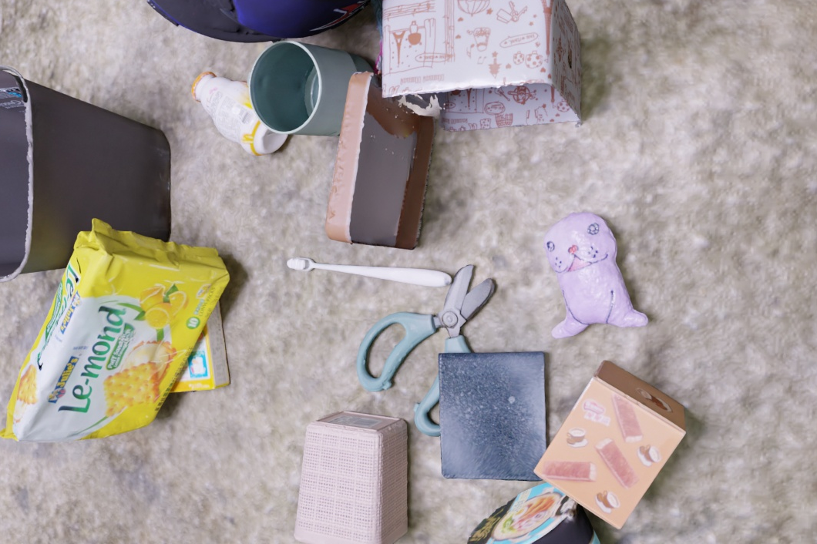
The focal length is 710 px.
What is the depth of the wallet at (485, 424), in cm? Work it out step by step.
Edge pixels: (492, 352), (492, 479)
True size across the view ≈ 11.6 cm
Size in the image = 479 - 352 = 127 px
Depth = focal length * true size / size in the image = 710 * 11.6 / 127 = 64.9 cm
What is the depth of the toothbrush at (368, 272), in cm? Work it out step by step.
Edge pixels: (286, 262), (451, 280)
True size across the view ≈ 16.5 cm
Size in the image = sqrt((451 - 286)^2 + (280 - 262)^2) = 166 px
Depth = focal length * true size / size in the image = 710 * 16.5 / 166 = 70.6 cm
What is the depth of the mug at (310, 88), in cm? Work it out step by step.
Edge pixels: (251, 71), (373, 71)
True size across the view ≈ 11.6 cm
Size in the image = 373 - 251 = 122 px
Depth = focal length * true size / size in the image = 710 * 11.6 / 122 = 67.5 cm
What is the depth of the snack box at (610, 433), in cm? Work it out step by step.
Edge pixels: (654, 387), (577, 504)
True size across the view ≈ 11.5 cm
Size in the image = sqrt((654 - 577)^2 + (504 - 387)^2) = 140 px
Depth = focal length * true size / size in the image = 710 * 11.5 / 140 = 58.3 cm
